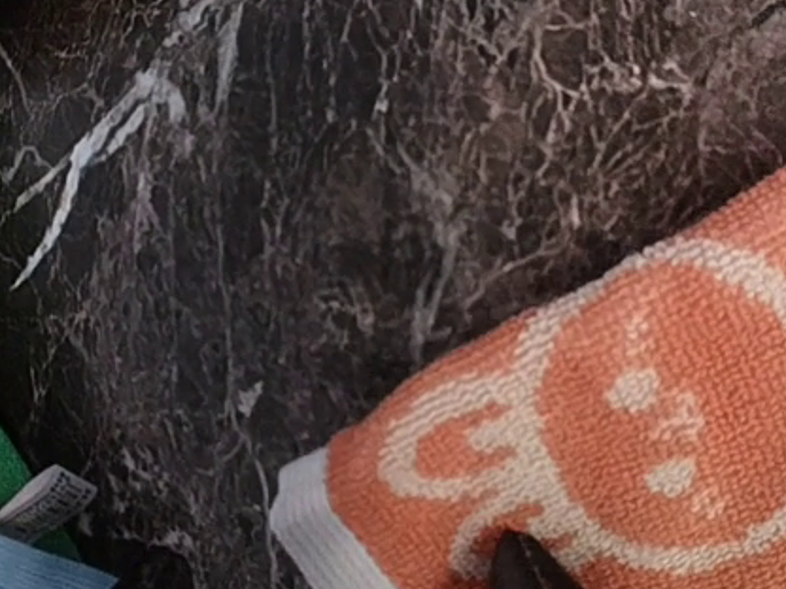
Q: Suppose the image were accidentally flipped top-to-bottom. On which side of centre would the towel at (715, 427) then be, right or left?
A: right
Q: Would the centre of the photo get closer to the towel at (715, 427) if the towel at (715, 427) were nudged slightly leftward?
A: yes
